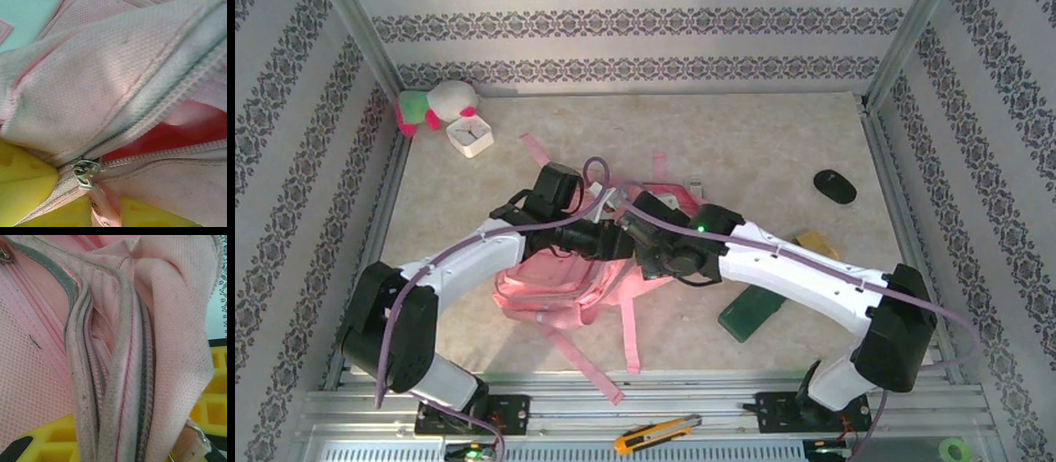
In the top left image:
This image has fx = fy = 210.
end effector lateral offset to the pink zip pull strap at pixel (103, 214)	0.002 m left
lateral move to align with the metal slider at pixel (85, 172)	0.008 m left
depth at the metal slider at pixel (85, 172)	0.080 m
